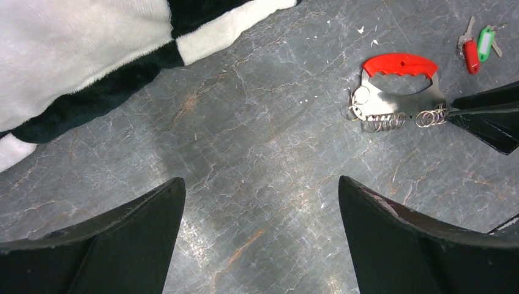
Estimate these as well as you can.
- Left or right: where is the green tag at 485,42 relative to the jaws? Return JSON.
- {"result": "right"}
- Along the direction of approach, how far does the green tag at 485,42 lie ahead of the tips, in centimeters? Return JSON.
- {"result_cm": 28.0}
